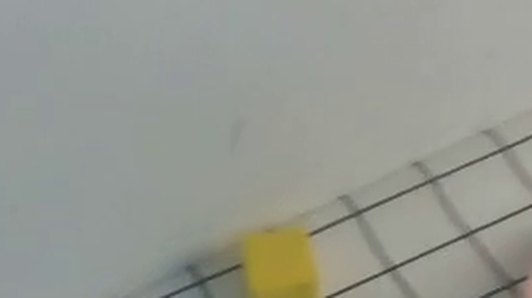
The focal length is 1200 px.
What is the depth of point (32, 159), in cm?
56.4
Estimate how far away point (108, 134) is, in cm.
57.5
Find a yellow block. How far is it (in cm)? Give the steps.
Location: (282, 281)
Opposite edges: (246, 279), (315, 271)
Apparent span = √((315 - 246)² + (279 - 271)²) = 69 px
Actual span ≈ 3.7 cm
Depth = focal length × actual span / apparent span = 1200 × 3.7 / 69 = 64.3 cm
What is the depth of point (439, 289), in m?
0.681
